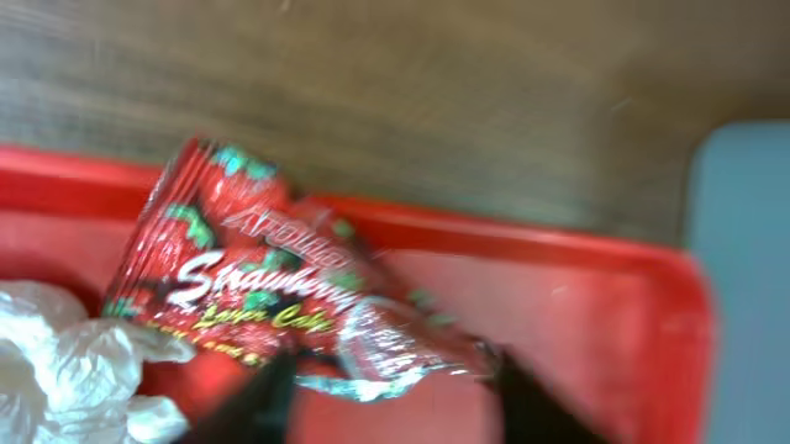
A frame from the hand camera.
**A speaker who always confuses left and right asks for 'the right one' of the red-and-white snack wrapper near (270, 290) and the white tissue near (63, 364) in this picture. Which do they actually want, the red-and-white snack wrapper near (270, 290) or the white tissue near (63, 364)?**
the white tissue

**Should a hand pushing the white tissue near (63, 364) toward the gripper rest on its right side, camera's view?**
no

